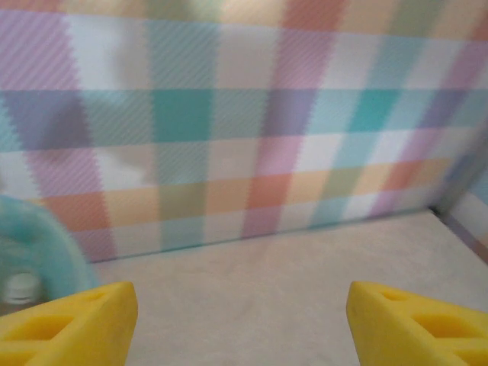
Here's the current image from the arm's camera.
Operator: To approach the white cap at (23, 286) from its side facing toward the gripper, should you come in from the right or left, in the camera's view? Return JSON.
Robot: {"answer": "right"}
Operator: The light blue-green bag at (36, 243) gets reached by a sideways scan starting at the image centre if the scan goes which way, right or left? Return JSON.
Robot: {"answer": "left"}
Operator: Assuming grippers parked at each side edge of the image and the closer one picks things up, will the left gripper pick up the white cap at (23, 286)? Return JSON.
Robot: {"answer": "yes"}
